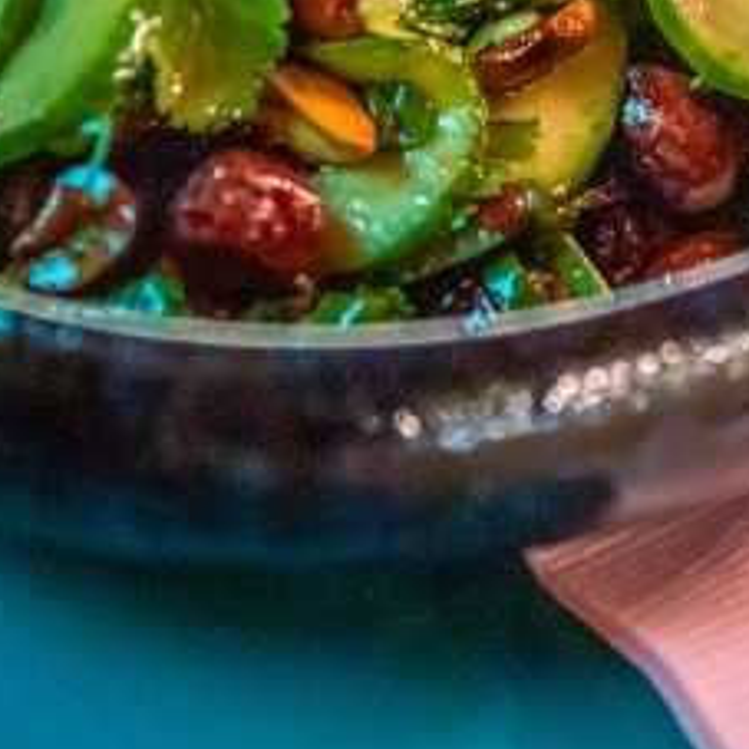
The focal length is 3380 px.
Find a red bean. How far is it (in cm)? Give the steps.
Pixel: (249, 216)
Edges: (176, 196), (321, 235)
Apparent size = √((321 − 176)² + (235 − 196)²) = 150 px
Physical size ≈ 1.3 cm
Depth = focal length × physical size / apparent size = 3380 × 1.3 / 150 = 29.3 cm
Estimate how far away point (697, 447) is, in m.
0.293
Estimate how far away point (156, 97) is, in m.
0.308
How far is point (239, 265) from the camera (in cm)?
30.3
